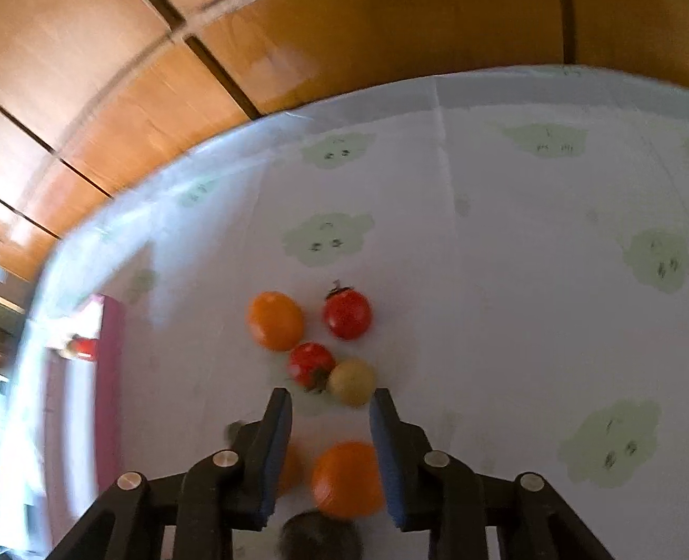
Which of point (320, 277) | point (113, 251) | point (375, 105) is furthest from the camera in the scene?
point (113, 251)

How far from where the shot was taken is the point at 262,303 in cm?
18.9

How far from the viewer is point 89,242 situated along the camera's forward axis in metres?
0.452

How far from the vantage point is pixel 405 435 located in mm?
88

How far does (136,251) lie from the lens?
0.337m

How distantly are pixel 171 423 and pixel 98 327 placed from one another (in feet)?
0.462

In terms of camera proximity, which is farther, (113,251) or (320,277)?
(113,251)

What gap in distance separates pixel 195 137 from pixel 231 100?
0.093 meters

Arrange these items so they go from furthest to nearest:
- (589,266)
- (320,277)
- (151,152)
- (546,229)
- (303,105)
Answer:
(151,152)
(303,105)
(320,277)
(546,229)
(589,266)

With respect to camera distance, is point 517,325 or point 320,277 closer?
point 517,325

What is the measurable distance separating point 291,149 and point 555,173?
0.234m

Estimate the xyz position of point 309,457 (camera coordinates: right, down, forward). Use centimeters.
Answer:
(-2.0, 10.1, 16.4)

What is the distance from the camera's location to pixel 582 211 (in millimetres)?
168

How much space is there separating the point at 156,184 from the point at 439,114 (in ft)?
1.269

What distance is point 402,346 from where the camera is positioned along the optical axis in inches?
6.95

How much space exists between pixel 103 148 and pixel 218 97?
0.807 feet

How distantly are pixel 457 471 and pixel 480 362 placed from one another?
9.6cm

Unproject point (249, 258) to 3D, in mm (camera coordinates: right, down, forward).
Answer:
(-76, -18, 251)

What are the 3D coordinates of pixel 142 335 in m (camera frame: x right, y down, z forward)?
(-0.192, 0.049, 0.263)

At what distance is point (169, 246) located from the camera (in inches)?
12.13

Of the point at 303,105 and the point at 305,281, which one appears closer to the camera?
the point at 305,281

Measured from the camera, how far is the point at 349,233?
226 mm

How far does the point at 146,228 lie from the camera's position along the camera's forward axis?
35.3cm
